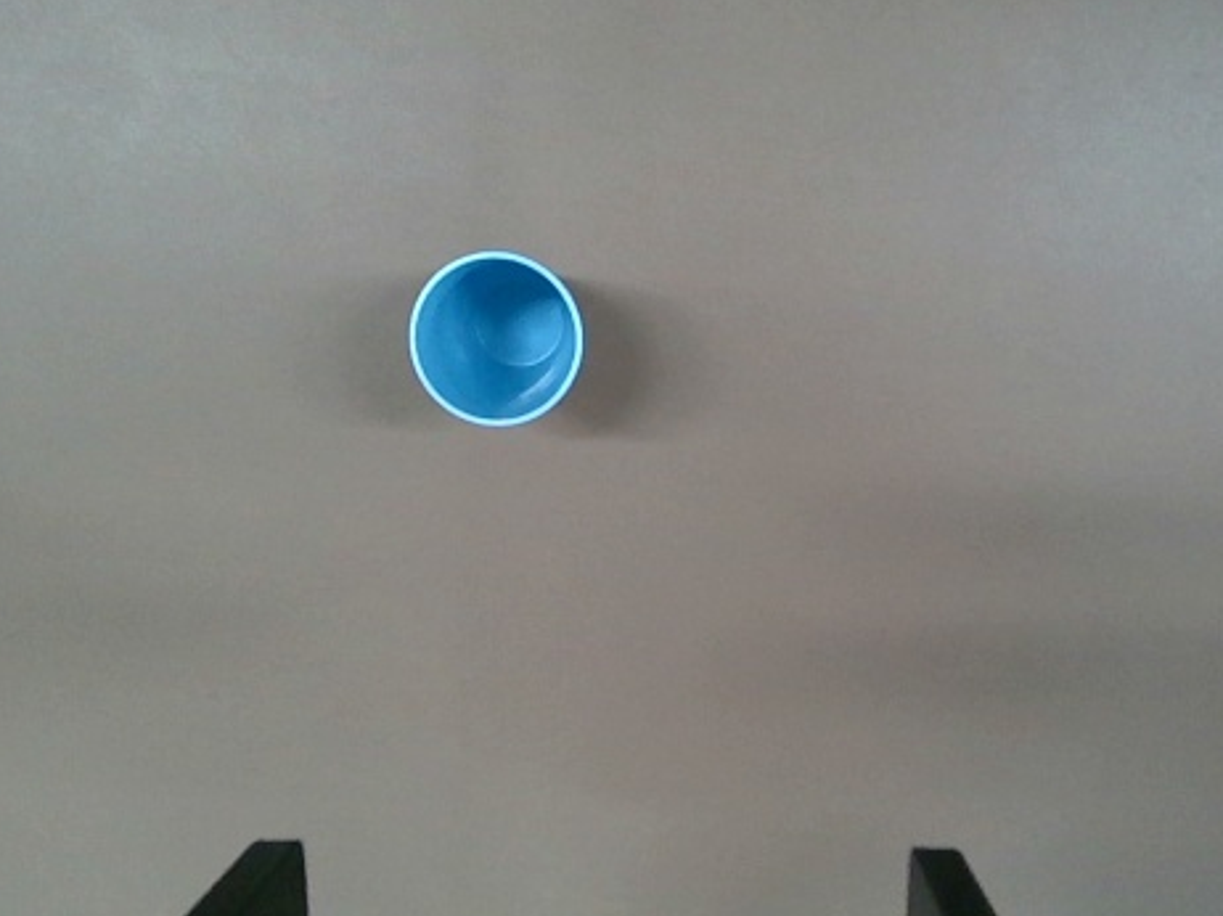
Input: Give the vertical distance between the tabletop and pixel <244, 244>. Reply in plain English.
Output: It's 0.0 centimetres up.
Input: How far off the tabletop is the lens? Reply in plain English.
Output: It's 57.5 centimetres up.
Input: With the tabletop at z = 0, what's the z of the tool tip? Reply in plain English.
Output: The tips are 43.0 centimetres up.
